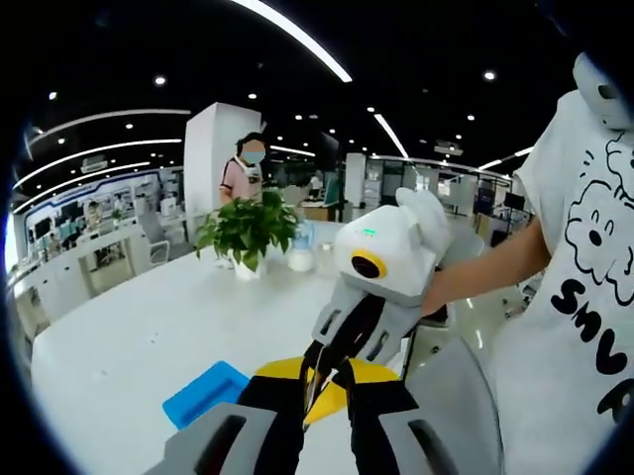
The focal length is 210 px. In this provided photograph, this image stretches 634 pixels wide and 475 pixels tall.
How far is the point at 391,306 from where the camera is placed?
0.16m

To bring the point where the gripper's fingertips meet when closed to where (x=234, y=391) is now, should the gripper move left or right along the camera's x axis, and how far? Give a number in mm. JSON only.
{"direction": "left", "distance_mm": 191}

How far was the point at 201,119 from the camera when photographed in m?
2.21

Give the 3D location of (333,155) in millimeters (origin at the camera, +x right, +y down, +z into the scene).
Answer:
(50, -980, 1875)

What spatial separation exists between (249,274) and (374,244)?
0.73 metres

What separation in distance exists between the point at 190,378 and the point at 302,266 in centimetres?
60.8

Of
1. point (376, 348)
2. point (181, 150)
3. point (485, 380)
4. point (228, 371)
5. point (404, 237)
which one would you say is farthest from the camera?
point (181, 150)

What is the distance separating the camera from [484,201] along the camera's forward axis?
15.230 ft

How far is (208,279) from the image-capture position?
759 mm

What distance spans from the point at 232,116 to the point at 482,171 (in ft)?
21.02

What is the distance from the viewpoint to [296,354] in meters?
0.45

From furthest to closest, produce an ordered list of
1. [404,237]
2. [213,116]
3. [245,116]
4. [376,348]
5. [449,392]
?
[245,116] > [213,116] > [449,392] > [376,348] > [404,237]

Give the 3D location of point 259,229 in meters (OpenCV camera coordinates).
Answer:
(-0.231, -0.091, 0.668)

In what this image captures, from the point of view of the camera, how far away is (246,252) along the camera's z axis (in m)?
0.69

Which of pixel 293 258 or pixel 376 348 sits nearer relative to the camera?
pixel 376 348

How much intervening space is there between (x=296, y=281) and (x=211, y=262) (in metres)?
0.47

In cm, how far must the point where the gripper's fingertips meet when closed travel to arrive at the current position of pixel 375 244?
7.1

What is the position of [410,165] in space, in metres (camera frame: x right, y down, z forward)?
(2.389, -2.628, 5.330)

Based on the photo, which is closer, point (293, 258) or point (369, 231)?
point (369, 231)

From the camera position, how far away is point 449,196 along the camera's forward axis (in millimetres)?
5130

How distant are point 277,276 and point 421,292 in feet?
2.40

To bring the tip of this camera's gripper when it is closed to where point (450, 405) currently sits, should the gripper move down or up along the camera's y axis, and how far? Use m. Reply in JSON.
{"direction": "down", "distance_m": 0.175}

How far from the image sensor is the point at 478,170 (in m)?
4.64

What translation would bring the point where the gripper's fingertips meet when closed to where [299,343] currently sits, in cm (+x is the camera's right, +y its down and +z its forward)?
(-7.4, 15.7, 36.5)

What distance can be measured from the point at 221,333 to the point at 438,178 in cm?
631.0

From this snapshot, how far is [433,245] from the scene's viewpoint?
0.13 metres

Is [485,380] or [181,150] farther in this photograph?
[181,150]
